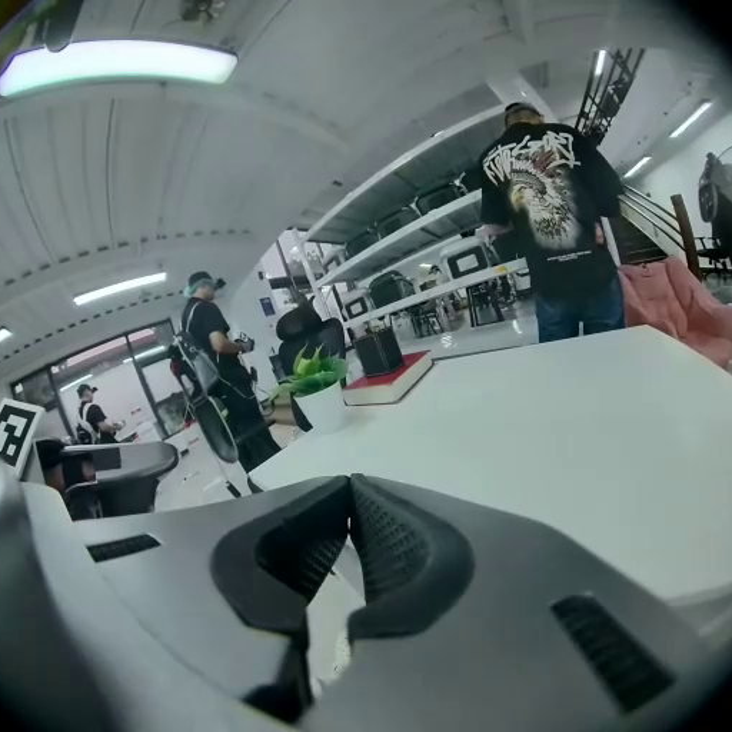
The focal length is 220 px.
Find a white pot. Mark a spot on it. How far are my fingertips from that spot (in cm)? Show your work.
Where the fingertips would meet: pixel (336, 468), depth ≈ 10.7 cm
White pot: pixel (323, 408), depth ≈ 44.3 cm
Forward = object depth − fingertip depth = 44.3 − 10.7 = 33.6 cm
Right of the fingertips ≈ -4.7 cm
Down from the fingertips ≈ 3.2 cm
Distance = √(forward² + right² + down²) = √(33.6² + (-4.7)² + 3.2²) = 34.1 cm
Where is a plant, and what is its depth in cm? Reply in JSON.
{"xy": [318, 372], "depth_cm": 44.7}
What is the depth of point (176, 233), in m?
2.003
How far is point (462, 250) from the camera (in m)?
1.174
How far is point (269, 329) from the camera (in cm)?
489.4
